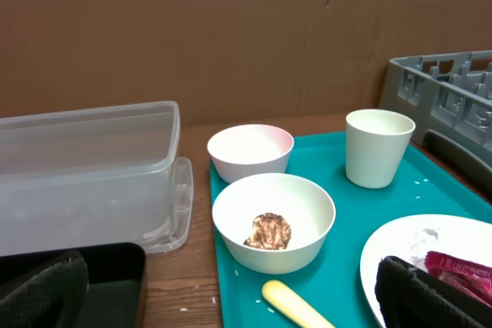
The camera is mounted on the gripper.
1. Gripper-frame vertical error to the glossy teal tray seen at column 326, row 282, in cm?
down 14.8
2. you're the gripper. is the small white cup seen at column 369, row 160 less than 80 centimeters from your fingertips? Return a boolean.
true
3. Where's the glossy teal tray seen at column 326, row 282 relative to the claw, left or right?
right
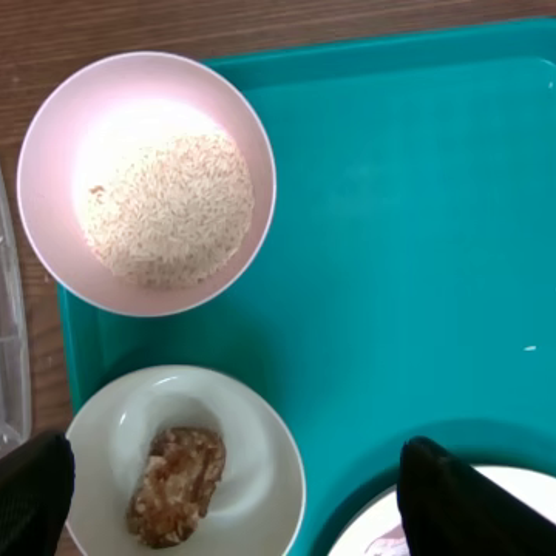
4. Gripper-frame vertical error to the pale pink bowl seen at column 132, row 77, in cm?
up 5.4
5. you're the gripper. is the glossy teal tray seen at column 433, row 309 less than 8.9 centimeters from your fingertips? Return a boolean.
false
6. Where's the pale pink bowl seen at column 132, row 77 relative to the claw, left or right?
left
